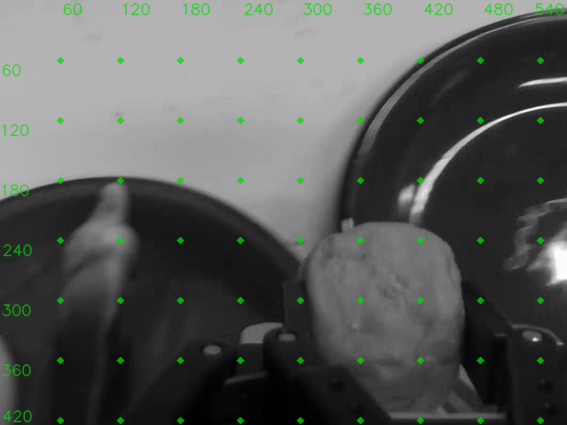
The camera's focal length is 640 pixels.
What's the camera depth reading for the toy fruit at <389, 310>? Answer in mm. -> 161
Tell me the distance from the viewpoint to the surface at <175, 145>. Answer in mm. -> 338
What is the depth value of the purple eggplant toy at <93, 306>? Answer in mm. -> 267
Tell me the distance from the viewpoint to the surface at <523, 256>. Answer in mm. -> 283
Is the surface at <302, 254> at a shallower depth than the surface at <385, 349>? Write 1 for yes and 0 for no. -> 0
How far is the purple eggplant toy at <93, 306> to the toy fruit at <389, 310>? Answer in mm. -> 150
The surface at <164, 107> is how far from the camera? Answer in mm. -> 349
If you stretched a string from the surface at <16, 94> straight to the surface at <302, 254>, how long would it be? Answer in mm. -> 195
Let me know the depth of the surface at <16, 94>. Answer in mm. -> 368
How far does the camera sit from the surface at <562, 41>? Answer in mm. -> 299
